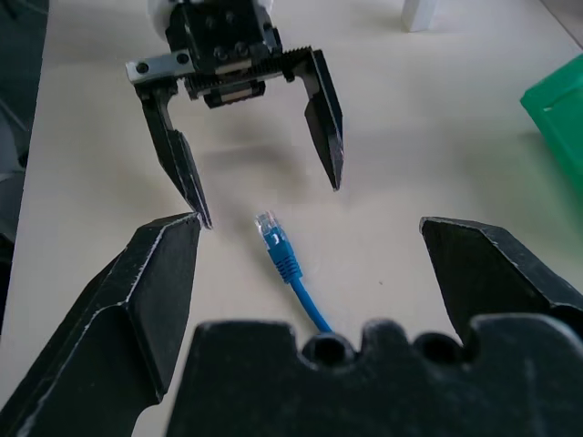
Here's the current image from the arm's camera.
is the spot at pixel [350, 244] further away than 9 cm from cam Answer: yes
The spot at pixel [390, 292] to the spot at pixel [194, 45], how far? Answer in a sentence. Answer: They're about 16.1 cm apart.
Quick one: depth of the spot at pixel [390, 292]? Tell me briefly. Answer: 19.1 cm, roughly.
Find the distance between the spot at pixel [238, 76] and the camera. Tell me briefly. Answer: Close to 19.2 cm.
